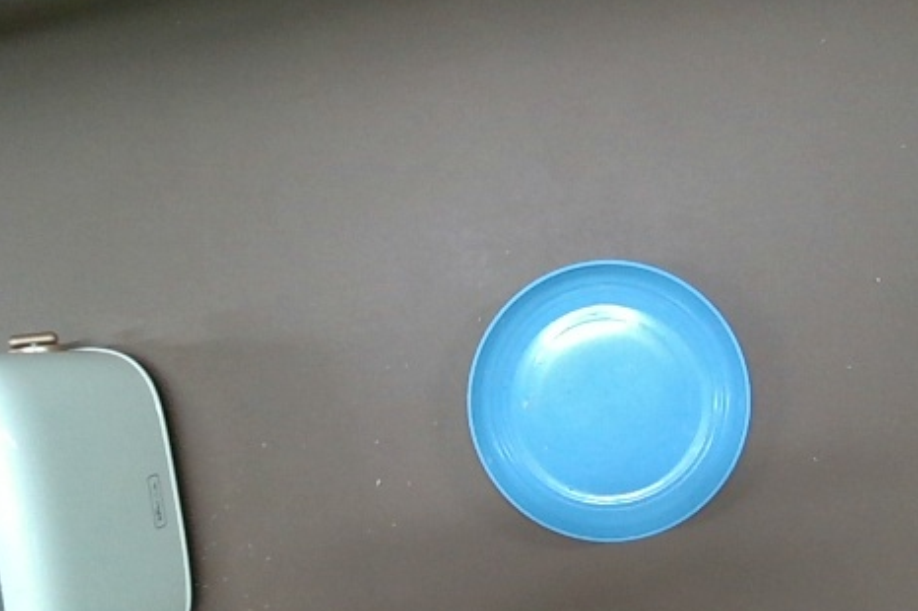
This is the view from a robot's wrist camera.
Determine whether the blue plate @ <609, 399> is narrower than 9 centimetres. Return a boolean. False
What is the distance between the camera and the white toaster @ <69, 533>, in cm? 43.8 centimetres
